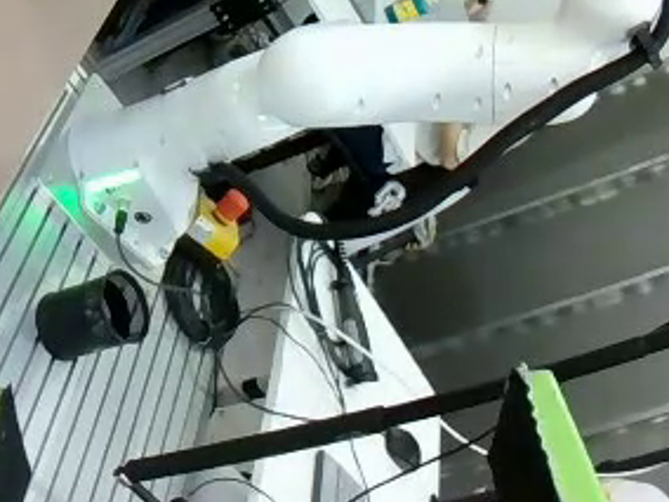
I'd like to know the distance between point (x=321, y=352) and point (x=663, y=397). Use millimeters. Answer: About 2038 mm.
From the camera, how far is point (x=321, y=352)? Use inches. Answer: 50.4 in, roughly.
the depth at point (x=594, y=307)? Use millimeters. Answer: Maybe 3256 mm.
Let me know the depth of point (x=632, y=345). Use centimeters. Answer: 63.8 cm or so.
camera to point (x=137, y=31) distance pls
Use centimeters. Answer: Approximately 225.7 cm.
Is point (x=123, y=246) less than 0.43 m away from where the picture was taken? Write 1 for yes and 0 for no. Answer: 0
